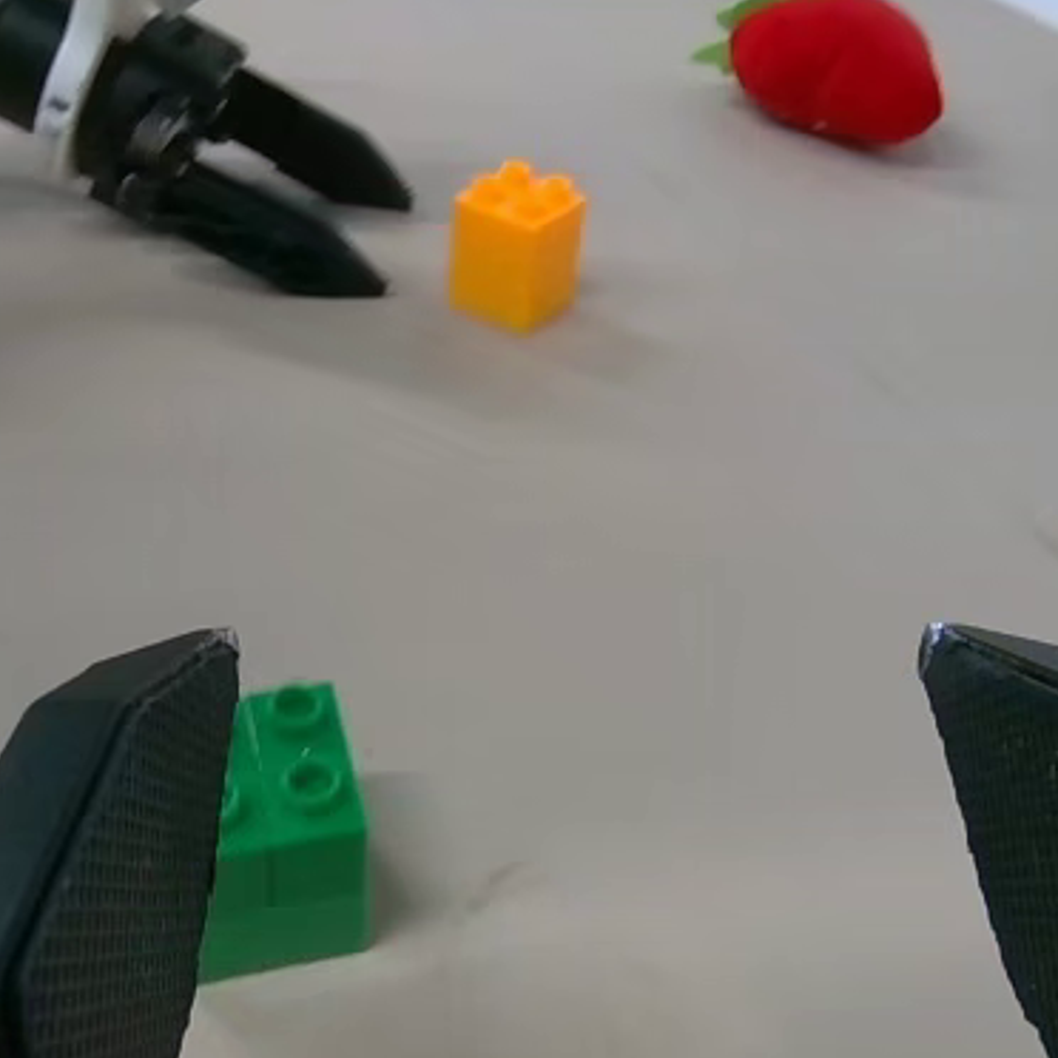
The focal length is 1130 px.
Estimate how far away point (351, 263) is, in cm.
35.7
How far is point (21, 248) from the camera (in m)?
0.362
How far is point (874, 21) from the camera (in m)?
0.499
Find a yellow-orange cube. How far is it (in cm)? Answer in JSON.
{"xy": [519, 231], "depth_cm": 33.7}
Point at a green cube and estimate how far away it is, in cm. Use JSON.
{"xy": [291, 900], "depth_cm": 17.6}
